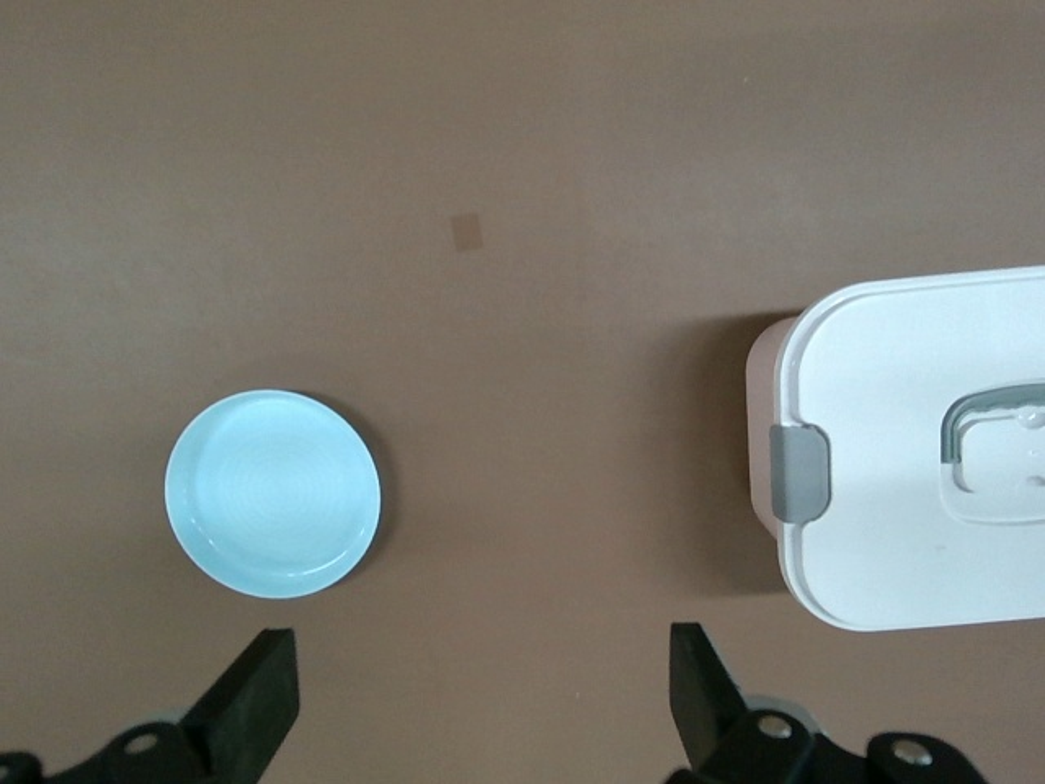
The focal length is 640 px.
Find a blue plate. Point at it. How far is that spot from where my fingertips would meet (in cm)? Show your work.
Where the fingertips would meet: at (488, 638), depth ~ 16.4 cm
Blue plate: at (273, 489), depth ~ 56.0 cm
Ahead = object depth - fingertip depth = 56.0 - 16.4 = 39.6 cm
Right of the fingertips ~ -21.6 cm
Down from the fingertips ~ 1.8 cm
Straight-line distance = sqrt(ahead**2 + right**2 + down**2) = sqrt(39.6**2 + (-21.6)**2 + 1.8**2) = 45.1 cm
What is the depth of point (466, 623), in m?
0.581
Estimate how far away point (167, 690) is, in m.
0.587
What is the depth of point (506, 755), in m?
0.598
